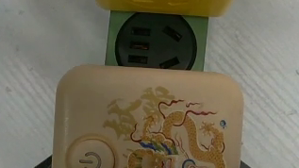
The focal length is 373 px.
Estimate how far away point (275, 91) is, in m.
0.20
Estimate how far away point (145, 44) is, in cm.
17.2
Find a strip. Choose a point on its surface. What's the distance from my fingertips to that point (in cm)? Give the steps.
Where the fingertips would meet: pixel (144, 162), depth ~ 14.9 cm
Strip: pixel (155, 40), depth ~ 17.2 cm
Ahead = object depth - fingertip depth = 17.2 - 14.9 = 2.3 cm
Right of the fingertips ~ 0.5 cm
Down from the fingertips ~ -5.3 cm
Straight-line distance = sqrt(ahead**2 + right**2 + down**2) = sqrt(2.3**2 + 0.5**2 + (-5.3)**2) = 5.8 cm
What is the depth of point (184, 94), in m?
0.11
